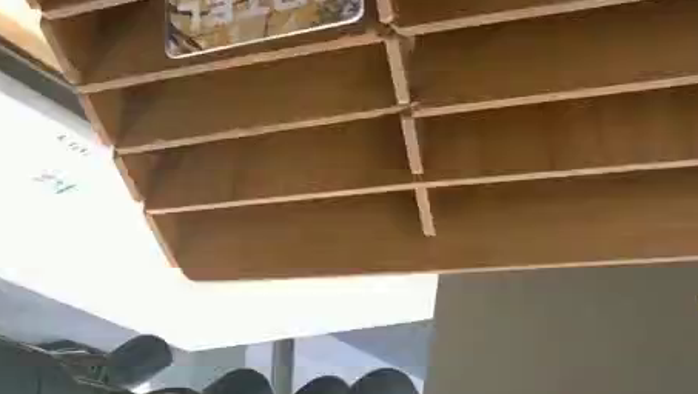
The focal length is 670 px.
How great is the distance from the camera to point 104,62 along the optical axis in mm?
205

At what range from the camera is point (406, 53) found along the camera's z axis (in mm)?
196

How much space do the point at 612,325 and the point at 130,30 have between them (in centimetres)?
27.5

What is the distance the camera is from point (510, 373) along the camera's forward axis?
0.359 meters

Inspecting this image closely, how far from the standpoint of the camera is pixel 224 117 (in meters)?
0.217

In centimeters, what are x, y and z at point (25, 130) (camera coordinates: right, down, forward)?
(-17.9, -3.8, 35.0)

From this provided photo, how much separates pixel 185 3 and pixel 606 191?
147 millimetres

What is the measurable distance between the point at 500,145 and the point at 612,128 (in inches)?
1.25

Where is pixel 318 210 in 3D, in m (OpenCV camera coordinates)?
(-0.013, 0.005, 0.260)

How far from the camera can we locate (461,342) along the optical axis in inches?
15.15

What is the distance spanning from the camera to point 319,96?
21.3 centimetres

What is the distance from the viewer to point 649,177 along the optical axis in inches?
9.06

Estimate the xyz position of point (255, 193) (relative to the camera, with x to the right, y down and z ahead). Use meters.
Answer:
(-0.034, -0.001, 0.236)

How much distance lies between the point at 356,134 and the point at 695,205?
108 millimetres

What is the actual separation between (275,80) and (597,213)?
113 millimetres

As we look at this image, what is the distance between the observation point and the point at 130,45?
0.675 feet

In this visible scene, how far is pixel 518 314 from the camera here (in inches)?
15.01

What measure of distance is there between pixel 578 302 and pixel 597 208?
155mm
